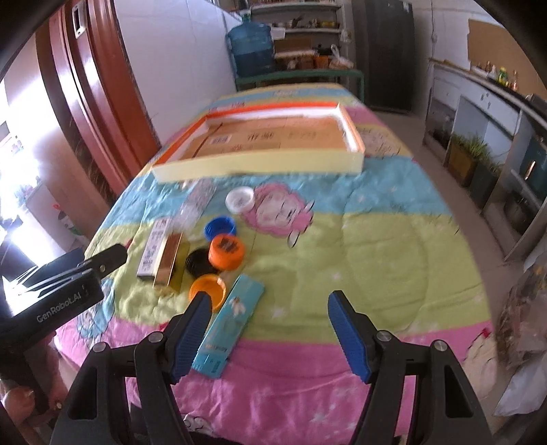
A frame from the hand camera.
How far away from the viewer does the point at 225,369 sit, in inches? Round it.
5 inches
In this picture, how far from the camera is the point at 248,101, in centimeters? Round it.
55 centimeters
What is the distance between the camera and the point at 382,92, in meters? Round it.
1.60 meters
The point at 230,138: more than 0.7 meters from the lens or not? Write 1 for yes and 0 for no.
0
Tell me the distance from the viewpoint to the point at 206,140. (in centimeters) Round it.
35 centimeters
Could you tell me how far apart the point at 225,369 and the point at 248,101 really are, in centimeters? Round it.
67 centimeters
